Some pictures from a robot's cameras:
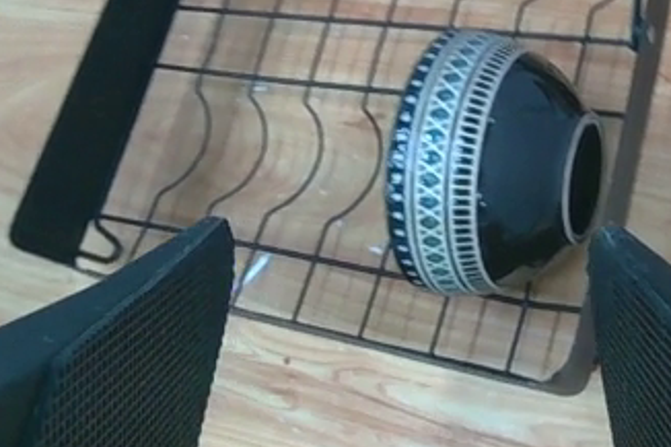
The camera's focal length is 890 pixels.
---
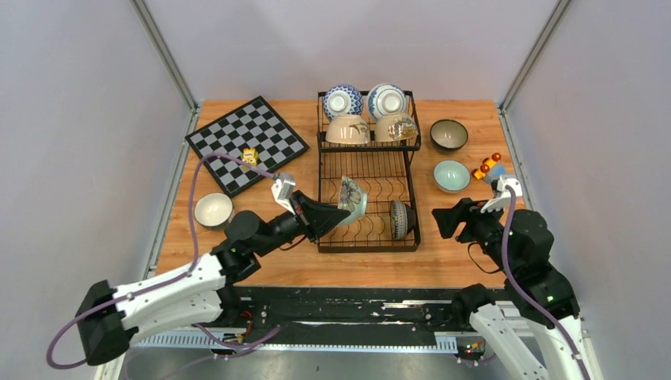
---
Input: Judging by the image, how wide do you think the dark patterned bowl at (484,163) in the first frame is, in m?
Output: The dark patterned bowl at (484,163) in the first frame: about 0.086 metres.
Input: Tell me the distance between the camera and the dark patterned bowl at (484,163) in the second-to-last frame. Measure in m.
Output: About 0.321 metres.
